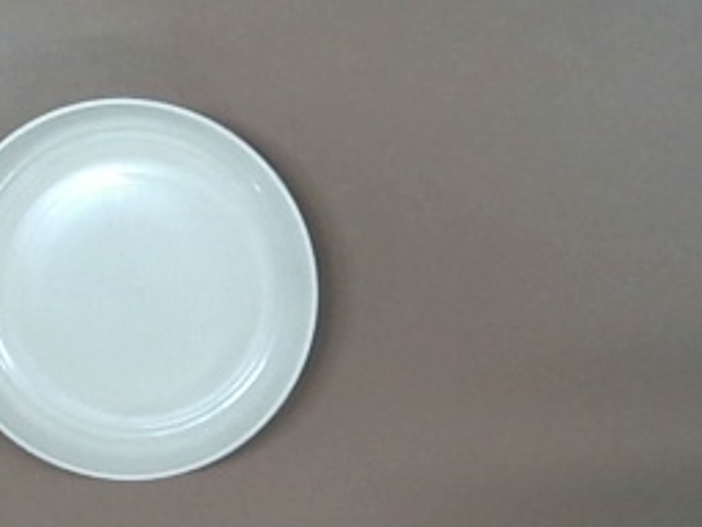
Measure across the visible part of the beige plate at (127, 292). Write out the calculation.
Physical span: about 19.8 cm
Edge pixels: (127, 100), (127, 478)
Span in the image = 478 - 100 = 378 px
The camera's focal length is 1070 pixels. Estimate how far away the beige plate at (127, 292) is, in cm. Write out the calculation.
Distance from the camera = focal length * physical span / span in the image = 1070 * 19.8 / 378 = 56.0 cm
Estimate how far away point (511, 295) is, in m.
0.561
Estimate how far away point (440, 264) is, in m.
0.561
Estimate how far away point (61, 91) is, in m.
0.559
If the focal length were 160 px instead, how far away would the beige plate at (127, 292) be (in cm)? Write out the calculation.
Distance from the camera = focal length * physical span / span in the image = 160 * 19.8 / 378 = 8.4 cm
